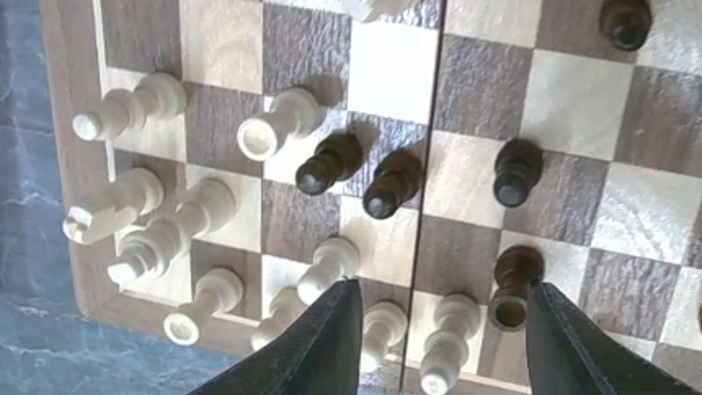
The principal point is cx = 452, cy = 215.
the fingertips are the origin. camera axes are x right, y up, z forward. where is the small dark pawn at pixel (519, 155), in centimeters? 2.3, 3.6, 6.6
